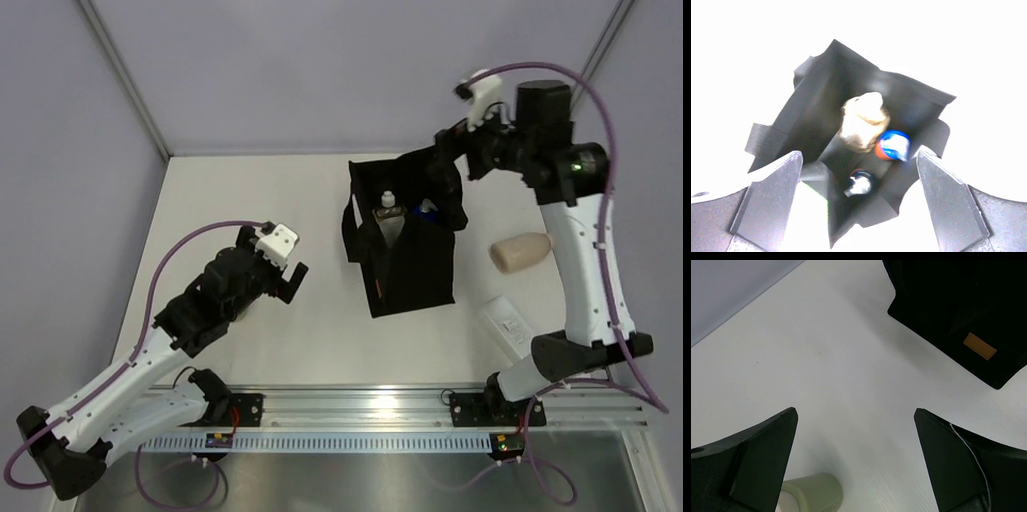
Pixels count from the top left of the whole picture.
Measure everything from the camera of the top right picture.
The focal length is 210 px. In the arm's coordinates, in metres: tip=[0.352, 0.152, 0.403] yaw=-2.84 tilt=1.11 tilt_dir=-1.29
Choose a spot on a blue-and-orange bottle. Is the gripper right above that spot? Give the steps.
Blue-and-orange bottle: at (892, 145)
Where the gripper would land: (855, 172)
Offset right in the picture ≈ 0.068 m
Offset up in the picture ≈ 0.044 m
Picture right, in the arm's axes = (cos(yaw), sin(yaw)) = (cos(-2.84), sin(-2.84)) = (-0.955, -0.297)
Picture up, in the arm's axes = (-sin(yaw), cos(yaw)) = (0.297, -0.955)
Move = offset right · picture right + offset up · picture up = 0.068 · (-0.955, -0.297) + 0.044 · (0.297, -0.955) = (-0.052, -0.062) m
Target = tip + move = (0.352, 0.152) + (-0.052, -0.062) = (0.300, 0.090) m
Distance to move = √((-0.052)² + (-0.062)²) = 0.081 m
Lined up (within 0.02 m)? 0.081 ≥ 0.02, so no
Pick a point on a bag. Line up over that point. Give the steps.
Bag: at (823, 99)
Where the gripper would land: (855, 172)
Offset right in the picture ≈ -0.057 m
Offset up in the picture ≈ 0.117 m
Picture right, in the arm's axes = (cos(yaw), sin(yaw)) = (cos(-2.84), sin(-2.84)) = (-0.955, -0.297)
Picture up, in the arm's axes = (-sin(yaw), cos(yaw)) = (0.297, -0.955)
Move = offset right · picture right + offset up · picture up = -0.057 · (-0.955, -0.297) + 0.117 · (0.297, -0.955) = (0.089, -0.095) m
Target = tip + move = (0.352, 0.152) + (0.089, -0.095) = (0.441, 0.057) m
Distance to move = √(0.089² + (-0.095)²) = 0.130 m
Lined up already (within 0.02 m)? 0.130 ≥ 0.02, so no
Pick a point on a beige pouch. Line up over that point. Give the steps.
Beige pouch: at (861, 120)
Where the gripper would land: (855, 172)
Offset right in the picture ≈ 0.011 m
Offset up in the picture ≈ 0.091 m
Picture right, in the arm's axes = (cos(yaw), sin(yaw)) = (cos(-2.84), sin(-2.84)) = (-0.955, -0.297)
Picture up, in the arm's axes = (-sin(yaw), cos(yaw)) = (0.297, -0.955)
Move = offset right · picture right + offset up · picture up = 0.011 · (-0.955, -0.297) + 0.091 · (0.297, -0.955) = (0.017, -0.090) m
Target = tip + move = (0.352, 0.152) + (0.017, -0.090) = (0.369, 0.062) m
Distance to move = √(0.017² + (-0.090)²) = 0.092 m
Lined up already (within 0.02 m)? 0.092 ≥ 0.02, so no
